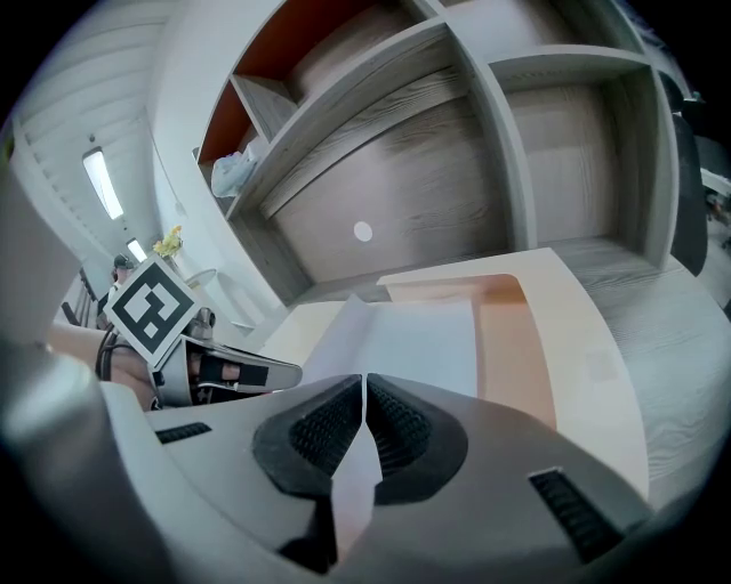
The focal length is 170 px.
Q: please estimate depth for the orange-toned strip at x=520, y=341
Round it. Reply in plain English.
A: 14 cm from the camera.
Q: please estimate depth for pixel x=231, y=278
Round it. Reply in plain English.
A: 108 cm from the camera.
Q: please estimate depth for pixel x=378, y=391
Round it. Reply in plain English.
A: 9 cm from the camera.
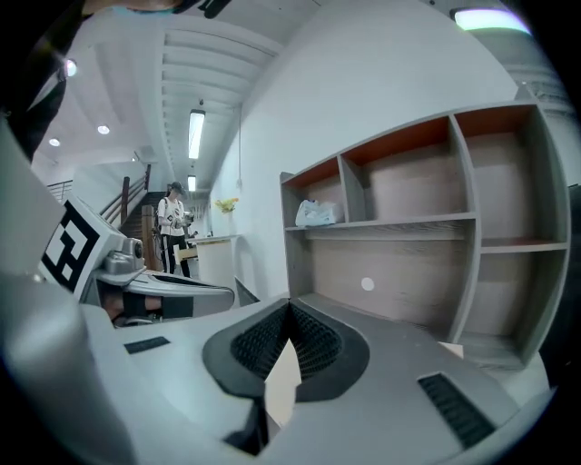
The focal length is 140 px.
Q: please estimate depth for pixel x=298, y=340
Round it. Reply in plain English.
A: 9 cm from the camera.
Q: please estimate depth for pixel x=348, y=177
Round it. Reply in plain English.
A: 38 cm from the camera.
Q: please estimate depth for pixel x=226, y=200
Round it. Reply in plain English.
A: 110 cm from the camera.
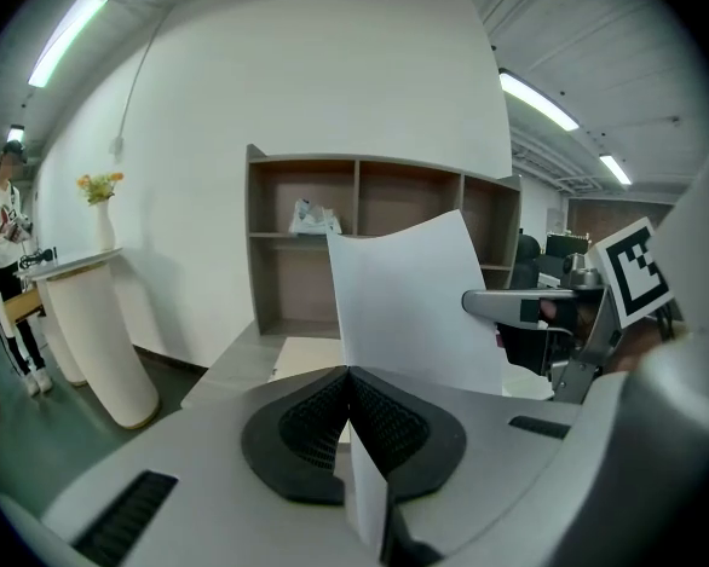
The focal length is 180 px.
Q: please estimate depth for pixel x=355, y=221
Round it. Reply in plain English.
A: 48 cm from the camera.
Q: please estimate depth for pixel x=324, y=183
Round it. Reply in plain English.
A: 55 cm from the camera.
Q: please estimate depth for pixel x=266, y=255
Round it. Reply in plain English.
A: 60 cm from the camera.
